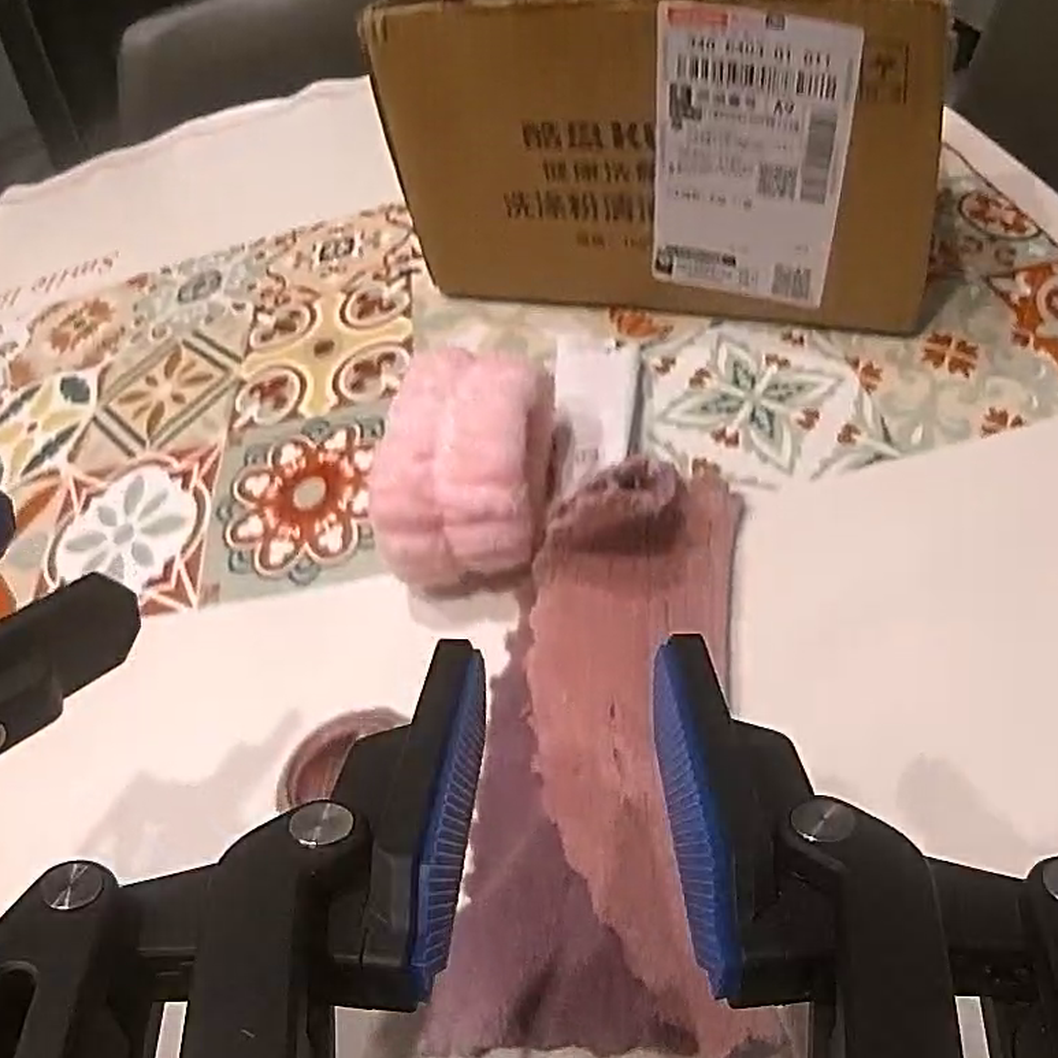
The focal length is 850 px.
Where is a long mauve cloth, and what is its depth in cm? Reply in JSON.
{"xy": [623, 635], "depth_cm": 25.2}
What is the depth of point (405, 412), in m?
0.273
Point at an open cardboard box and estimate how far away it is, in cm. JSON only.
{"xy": [664, 143], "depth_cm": 31.3}
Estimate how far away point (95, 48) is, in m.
2.899
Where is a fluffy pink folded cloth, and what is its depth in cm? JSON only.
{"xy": [466, 478], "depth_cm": 25.7}
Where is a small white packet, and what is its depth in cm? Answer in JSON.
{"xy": [596, 389], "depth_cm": 33.6}
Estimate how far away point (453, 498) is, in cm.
25.7
